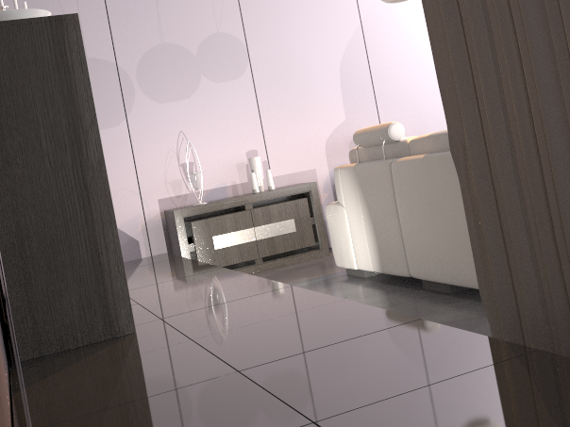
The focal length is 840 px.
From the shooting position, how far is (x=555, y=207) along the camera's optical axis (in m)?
1.79

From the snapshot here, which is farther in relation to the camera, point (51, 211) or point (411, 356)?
point (51, 211)

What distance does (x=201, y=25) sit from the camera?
6314 mm

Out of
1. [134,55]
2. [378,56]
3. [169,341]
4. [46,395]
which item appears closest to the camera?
[46,395]

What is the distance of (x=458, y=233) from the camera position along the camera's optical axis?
11.9 feet

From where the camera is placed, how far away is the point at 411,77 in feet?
22.6

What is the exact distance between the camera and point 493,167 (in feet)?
6.56

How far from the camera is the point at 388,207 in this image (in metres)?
4.26

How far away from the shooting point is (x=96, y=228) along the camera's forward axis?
280cm

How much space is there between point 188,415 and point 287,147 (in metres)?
4.87

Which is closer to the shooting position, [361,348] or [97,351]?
[361,348]

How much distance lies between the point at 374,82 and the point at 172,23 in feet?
5.58

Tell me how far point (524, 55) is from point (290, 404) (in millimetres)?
882

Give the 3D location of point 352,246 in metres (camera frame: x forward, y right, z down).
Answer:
(4.85, 0.39, 0.19)

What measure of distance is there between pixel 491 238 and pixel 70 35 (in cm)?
155

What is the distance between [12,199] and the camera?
272cm

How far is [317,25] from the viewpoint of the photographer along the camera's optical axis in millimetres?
6611

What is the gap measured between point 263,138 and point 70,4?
1723mm

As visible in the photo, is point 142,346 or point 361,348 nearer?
point 361,348

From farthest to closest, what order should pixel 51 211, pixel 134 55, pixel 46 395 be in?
pixel 134 55
pixel 51 211
pixel 46 395

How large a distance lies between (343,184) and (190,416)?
10.3ft

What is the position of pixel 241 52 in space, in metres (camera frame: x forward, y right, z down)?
(6.41, -0.34, -1.25)

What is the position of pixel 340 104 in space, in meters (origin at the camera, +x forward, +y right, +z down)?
(6.67, 0.44, -0.88)
